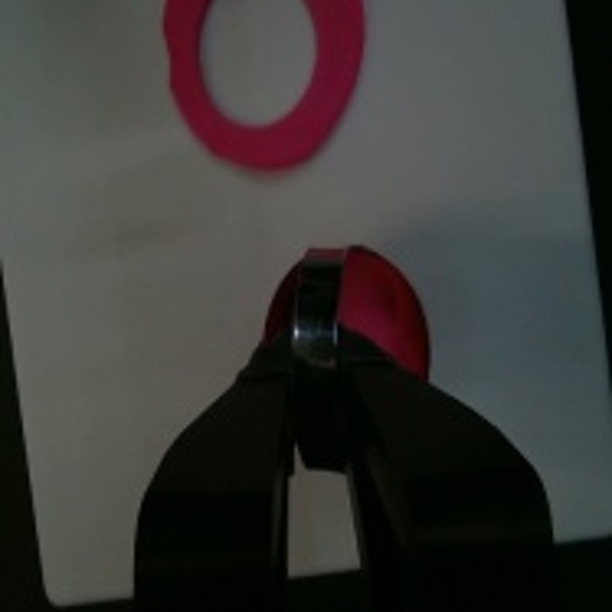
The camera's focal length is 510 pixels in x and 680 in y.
**Question:** Along the viewing direction, how far away is point (x=47, y=443)? I need it in centimeters. Just the number.
**Answer:** 23.0

**Question:** What is the direct line distance between point (x=368, y=14) and point (x=528, y=541)? I need it in centimeters. Just the number.
**Answer:** 17.4

**Question:** How much greater is the camera distance to point (x=328, y=518) than to point (x=528, y=541)? I need it in centimeters. Just the number.
**Answer:** 14.6

**Question:** Could you work out the distance between point (x=47, y=443) and point (x=234, y=54)? I need it in centimeters. Just the number.
**Answer:** 15.6

